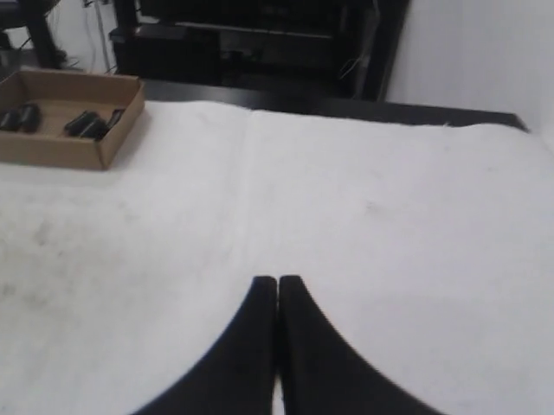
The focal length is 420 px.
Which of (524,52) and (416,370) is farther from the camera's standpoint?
(524,52)

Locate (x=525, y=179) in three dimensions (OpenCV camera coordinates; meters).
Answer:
(0.283, -0.009, 0.489)

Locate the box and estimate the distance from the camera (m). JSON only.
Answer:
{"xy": [65, 150], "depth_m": 0.428}

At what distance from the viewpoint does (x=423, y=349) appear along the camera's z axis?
313 millimetres

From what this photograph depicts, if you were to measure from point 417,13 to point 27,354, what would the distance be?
42.64 inches

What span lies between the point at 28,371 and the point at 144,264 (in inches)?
4.18

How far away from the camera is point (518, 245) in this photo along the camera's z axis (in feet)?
1.329

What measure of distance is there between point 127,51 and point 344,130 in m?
1.507

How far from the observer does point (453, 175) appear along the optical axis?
19.15 inches

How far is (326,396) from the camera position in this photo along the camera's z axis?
6.4cm

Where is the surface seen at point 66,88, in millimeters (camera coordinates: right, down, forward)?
(-271, -126, 548)

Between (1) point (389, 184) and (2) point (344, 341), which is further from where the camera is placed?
(1) point (389, 184)

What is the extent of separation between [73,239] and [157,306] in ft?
0.349

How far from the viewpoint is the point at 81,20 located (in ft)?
8.213

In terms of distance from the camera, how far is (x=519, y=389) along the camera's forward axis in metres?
0.295

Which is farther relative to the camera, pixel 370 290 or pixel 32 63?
pixel 32 63

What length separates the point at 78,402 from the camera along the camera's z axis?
26.7 centimetres

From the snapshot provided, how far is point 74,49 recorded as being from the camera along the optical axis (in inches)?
90.95
